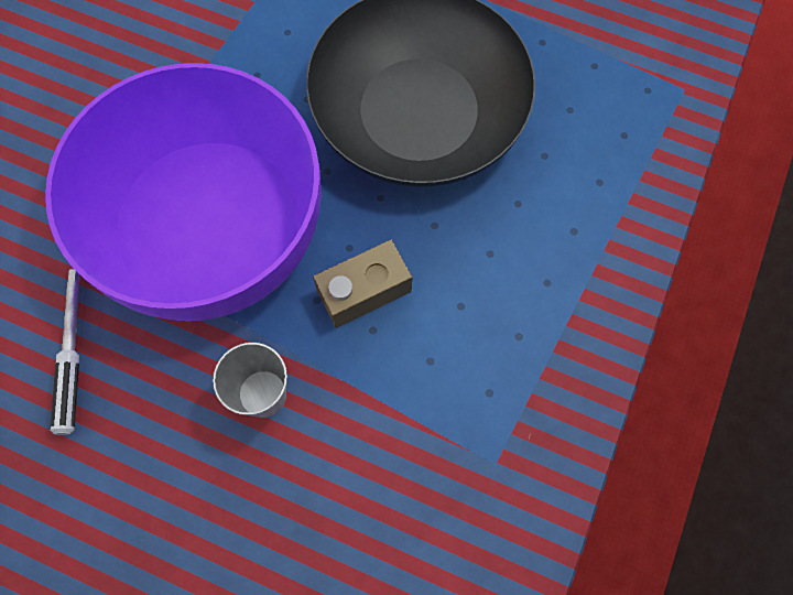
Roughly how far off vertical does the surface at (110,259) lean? around 31 deg
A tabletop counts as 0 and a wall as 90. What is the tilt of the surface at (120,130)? around 77 deg
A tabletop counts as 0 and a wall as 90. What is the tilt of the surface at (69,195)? around 83 deg
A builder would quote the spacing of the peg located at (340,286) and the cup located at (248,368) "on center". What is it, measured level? around 0.09 meters
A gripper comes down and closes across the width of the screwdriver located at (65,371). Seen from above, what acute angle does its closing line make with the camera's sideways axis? around 4 deg
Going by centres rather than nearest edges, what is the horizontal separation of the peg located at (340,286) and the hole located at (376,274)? around 0.03 meters
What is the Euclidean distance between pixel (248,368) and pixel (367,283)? around 0.11 meters
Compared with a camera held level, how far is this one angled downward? around 71 deg
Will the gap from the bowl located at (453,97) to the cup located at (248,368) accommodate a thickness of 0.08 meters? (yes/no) yes
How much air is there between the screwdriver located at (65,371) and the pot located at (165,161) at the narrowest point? around 0.02 meters
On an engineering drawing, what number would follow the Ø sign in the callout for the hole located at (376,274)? around 0.02 meters
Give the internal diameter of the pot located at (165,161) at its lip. around 0.19 meters
